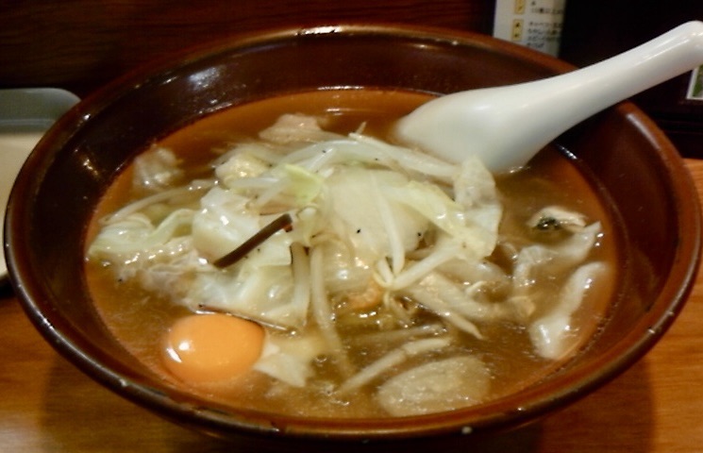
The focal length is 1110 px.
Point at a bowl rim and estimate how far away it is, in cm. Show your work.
Position in the image: (325, 425)
Edges: (8, 260), (693, 283)
Size in the image = √((693 - 8)² + (283 - 260)²) = 685 px
Real size ≈ 22.0 cm
Depth = focal length × real size / size in the image = 1110 × 22.0 / 685 = 35.6 cm
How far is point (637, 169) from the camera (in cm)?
44.2
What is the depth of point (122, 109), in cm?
47.7
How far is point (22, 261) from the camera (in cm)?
38.9
